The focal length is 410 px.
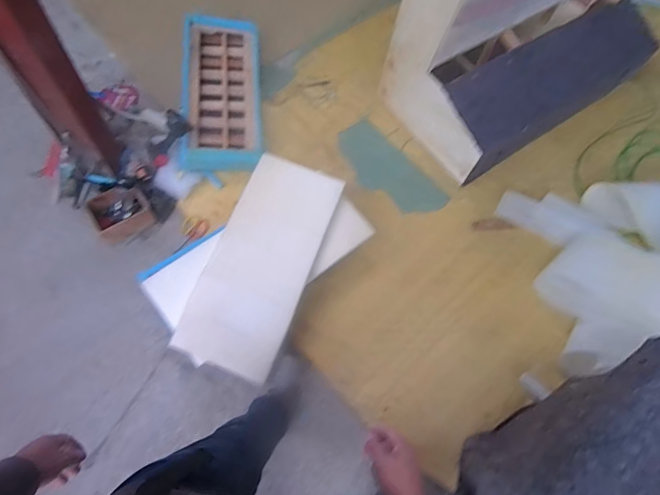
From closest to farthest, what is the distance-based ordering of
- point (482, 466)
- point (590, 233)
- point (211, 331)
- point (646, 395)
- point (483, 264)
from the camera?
point (646, 395), point (482, 466), point (211, 331), point (483, 264), point (590, 233)

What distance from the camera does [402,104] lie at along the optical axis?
6.092ft

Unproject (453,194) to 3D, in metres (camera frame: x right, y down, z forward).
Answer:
(0.522, -0.224, 1.832)

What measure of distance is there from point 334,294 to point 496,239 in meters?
0.70

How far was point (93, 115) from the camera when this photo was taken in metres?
1.44

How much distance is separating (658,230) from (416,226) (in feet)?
3.13

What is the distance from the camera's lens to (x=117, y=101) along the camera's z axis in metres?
1.74

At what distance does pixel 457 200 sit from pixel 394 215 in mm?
300

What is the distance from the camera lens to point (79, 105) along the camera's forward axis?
1.36 metres

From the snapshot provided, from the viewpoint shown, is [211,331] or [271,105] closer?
[211,331]

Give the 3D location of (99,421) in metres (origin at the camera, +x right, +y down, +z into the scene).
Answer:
(-0.763, 0.575, 1.310)

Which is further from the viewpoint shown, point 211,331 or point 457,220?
point 457,220

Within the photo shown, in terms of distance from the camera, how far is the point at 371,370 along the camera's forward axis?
1.48 meters

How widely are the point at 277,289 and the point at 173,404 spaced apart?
521 millimetres

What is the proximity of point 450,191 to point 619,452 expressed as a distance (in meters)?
1.15

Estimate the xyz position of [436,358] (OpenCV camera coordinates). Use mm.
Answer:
(380, 398, 1529)

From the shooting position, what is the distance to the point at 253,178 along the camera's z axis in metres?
1.48

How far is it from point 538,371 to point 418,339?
414 mm

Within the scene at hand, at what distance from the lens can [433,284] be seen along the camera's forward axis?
63.13 inches

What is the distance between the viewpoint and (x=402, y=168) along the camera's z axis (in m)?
1.90

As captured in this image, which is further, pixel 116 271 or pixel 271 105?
pixel 271 105

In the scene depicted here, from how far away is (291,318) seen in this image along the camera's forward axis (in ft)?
4.65

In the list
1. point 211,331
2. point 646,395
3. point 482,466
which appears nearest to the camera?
point 646,395
